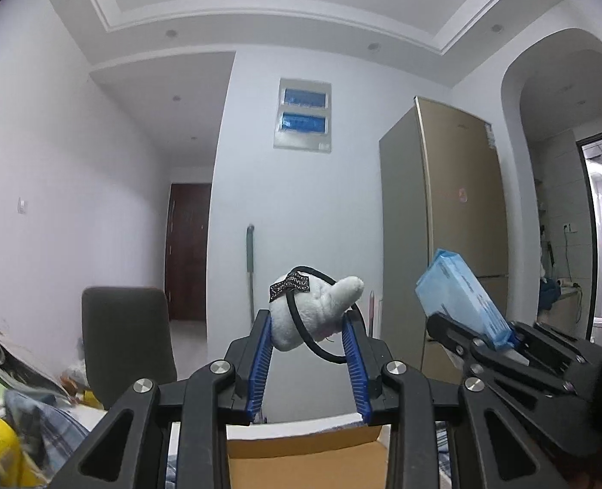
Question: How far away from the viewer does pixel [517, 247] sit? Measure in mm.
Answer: It's about 1155 millimeters away.

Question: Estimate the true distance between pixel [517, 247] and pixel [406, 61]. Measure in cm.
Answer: It comes to 148.4 centimeters.

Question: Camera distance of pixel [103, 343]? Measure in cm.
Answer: It's about 71.0 centimeters away.

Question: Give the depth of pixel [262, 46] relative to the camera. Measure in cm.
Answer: Its depth is about 143.8 centimeters.

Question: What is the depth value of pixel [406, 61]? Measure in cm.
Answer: Pixel [406, 61] sits about 147.9 centimeters away.

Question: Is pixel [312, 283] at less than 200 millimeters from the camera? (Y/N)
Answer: Y

